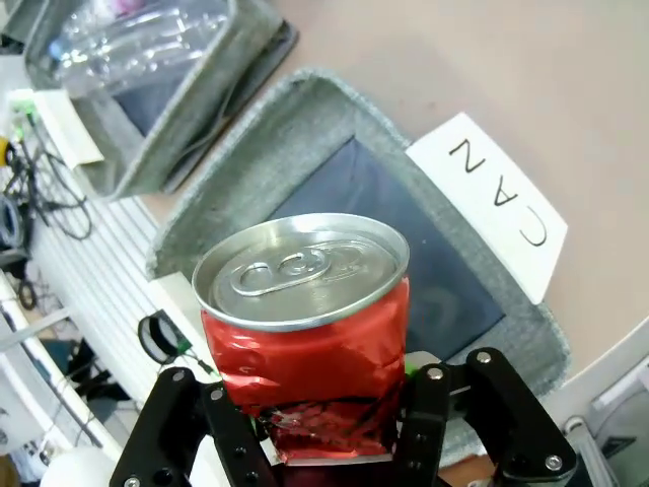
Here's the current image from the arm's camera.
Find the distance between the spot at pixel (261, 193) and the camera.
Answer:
0.318 metres
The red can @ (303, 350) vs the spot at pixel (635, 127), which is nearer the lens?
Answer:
The red can @ (303, 350)
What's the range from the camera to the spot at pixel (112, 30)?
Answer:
0.280 metres
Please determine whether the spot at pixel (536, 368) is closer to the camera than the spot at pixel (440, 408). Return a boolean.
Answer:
False
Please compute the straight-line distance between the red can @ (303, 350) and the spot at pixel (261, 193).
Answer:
0.240 metres
